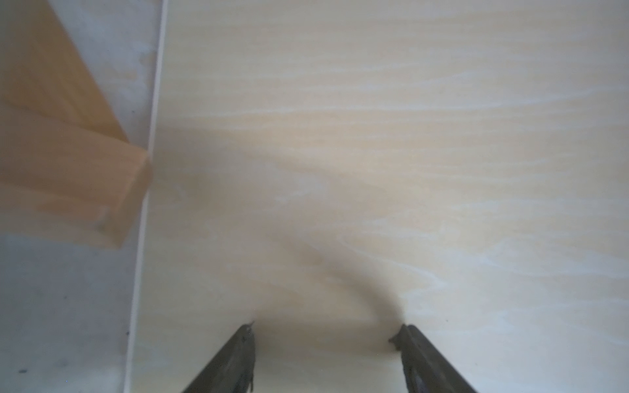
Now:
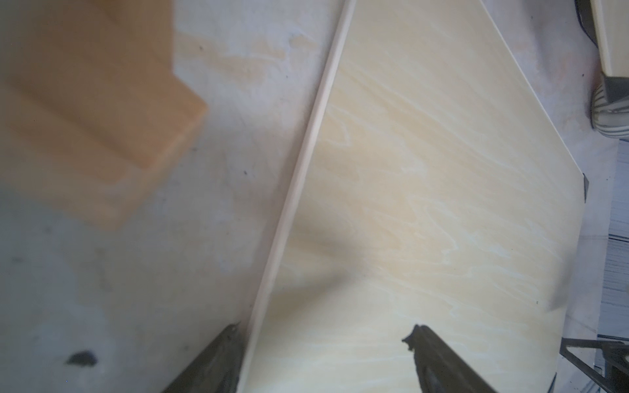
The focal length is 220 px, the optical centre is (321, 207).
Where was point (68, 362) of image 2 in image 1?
out of view
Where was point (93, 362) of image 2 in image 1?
out of view
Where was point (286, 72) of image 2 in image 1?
[137, 90]
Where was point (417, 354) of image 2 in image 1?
on the gripper
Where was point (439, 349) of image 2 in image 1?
on the gripper
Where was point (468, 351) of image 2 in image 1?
hidden
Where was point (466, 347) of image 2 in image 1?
hidden
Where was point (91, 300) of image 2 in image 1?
out of view
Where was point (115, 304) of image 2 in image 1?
out of view
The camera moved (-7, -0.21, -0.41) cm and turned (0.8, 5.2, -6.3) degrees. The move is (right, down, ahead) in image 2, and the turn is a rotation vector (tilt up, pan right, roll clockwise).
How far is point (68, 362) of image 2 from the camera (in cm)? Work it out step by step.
In image 1: out of view, so can't triangulate
Estimated depth ≈ 6.6 cm
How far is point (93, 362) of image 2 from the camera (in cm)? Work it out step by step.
In image 1: out of view, so can't triangulate
Estimated depth ≈ 6.9 cm
